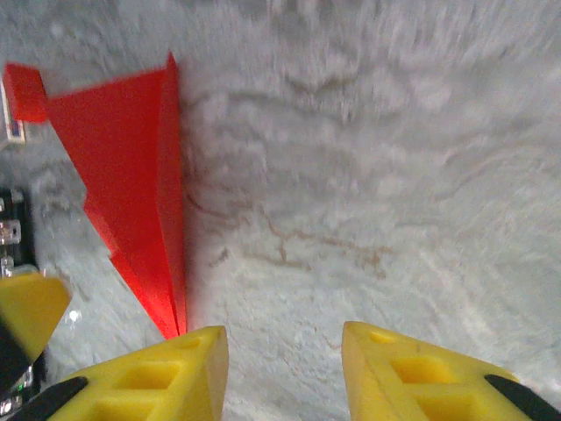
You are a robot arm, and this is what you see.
**How far is pixel (21,74) from pixel (195,132) in centimetres? Tell me briefly.**
30.0 cm or so.

**I'd like to know which is nearer the camera: pixel (414,41) or the plane at (131,193). Tell me briefly.**
Pixel (414,41), it seems.

**So how far away from us is pixel (258,317) in this picture in centimetres? Tell me briefly.**
Roughly 19.8 cm from the viewpoint.

**What is the depth separation between pixel (351,235) and pixel (21,74), the farther of the two in centimetres? Tell me briefly.**
Approximately 22.3 cm.

